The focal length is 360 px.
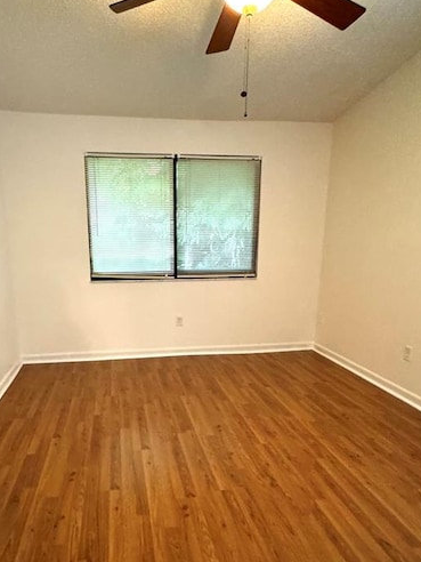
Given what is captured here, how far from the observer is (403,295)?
3077mm

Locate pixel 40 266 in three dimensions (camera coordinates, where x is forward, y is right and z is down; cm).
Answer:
(350, -175, -11)

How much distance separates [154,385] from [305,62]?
2.84 meters

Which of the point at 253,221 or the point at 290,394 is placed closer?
the point at 290,394

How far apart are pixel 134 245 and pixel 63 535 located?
2829 millimetres

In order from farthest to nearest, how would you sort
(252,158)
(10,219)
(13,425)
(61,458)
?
(252,158), (10,219), (13,425), (61,458)

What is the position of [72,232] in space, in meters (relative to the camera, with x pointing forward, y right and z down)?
(3.57, -1.42, -0.45)

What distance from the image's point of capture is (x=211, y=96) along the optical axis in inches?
136

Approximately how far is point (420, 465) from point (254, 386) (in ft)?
4.42

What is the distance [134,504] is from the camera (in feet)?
5.15

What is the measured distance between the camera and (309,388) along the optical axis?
3.12m

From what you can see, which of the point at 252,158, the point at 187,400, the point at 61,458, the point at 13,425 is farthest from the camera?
the point at 252,158

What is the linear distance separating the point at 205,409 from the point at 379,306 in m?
1.82

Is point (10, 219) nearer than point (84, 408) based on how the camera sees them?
No

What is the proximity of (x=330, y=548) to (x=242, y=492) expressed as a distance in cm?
46

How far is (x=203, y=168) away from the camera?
3931mm

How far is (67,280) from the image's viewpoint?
11.7 ft

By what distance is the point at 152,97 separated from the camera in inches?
134

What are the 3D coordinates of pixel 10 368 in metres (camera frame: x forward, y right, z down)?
(3.13, -1.93, 0.86)

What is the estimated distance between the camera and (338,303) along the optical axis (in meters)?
3.91

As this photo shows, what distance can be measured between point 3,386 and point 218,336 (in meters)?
2.26

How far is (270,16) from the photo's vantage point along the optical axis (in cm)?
263

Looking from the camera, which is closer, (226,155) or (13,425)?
(13,425)
